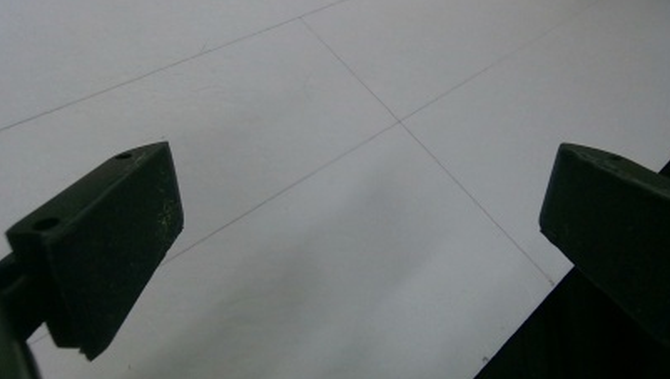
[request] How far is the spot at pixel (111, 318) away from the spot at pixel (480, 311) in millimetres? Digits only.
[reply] 137
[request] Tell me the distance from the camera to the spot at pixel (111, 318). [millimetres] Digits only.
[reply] 65
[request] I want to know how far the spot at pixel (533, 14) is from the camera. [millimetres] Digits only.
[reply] 254
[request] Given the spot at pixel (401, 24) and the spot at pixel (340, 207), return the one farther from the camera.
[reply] spot at pixel (401, 24)
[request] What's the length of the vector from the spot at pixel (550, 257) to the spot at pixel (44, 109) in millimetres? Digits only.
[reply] 245
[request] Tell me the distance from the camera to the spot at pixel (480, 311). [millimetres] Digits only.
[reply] 153
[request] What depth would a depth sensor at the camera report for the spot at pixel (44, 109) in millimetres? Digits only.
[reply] 166
